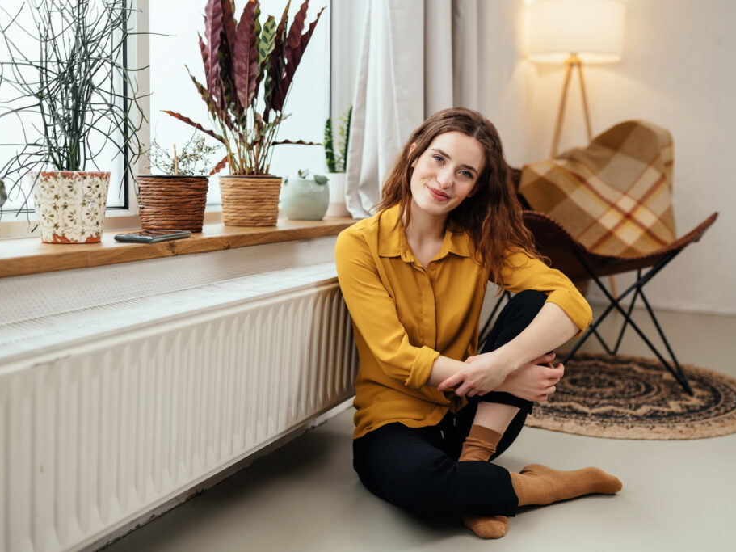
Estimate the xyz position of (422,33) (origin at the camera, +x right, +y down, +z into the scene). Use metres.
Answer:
(0.17, -0.75, 2.22)

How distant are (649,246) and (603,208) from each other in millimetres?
243

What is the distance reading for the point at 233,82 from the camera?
180 centimetres

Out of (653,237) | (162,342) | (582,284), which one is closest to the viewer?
(162,342)

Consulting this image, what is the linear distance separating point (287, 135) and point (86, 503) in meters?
1.61

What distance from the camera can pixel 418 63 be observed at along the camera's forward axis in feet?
7.27

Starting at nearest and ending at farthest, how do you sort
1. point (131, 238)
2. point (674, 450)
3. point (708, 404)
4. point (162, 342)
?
point (162, 342)
point (131, 238)
point (674, 450)
point (708, 404)

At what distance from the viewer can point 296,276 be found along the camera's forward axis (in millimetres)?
1700

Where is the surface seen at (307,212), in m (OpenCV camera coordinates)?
(-0.18, -0.19, 2.11)

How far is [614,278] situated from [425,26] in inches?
82.8

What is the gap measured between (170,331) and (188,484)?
11.6 inches

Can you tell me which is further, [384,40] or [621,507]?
[384,40]

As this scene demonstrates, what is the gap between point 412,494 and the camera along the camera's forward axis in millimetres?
1397

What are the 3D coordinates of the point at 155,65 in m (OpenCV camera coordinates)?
(-0.54, -0.53, 1.81)

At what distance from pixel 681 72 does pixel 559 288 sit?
2.77 metres

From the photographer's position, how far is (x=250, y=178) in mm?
1836

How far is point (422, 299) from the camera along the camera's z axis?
5.28 ft

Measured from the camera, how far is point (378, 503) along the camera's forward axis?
5.16 ft

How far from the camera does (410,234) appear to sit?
165 centimetres

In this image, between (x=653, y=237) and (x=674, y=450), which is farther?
(x=653, y=237)

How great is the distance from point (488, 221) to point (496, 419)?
0.45 meters

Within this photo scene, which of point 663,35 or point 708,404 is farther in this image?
point 663,35

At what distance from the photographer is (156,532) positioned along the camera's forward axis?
1.42 meters
